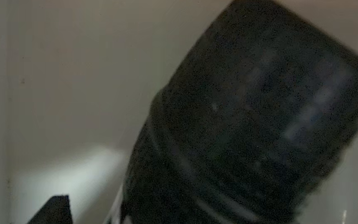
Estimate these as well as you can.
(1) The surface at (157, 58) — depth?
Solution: 11.5 cm
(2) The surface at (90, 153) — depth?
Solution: 13.1 cm
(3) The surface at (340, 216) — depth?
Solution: 11.5 cm
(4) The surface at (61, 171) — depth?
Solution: 13.5 cm
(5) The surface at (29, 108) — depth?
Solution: 12.9 cm
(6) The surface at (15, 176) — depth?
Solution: 14.2 cm
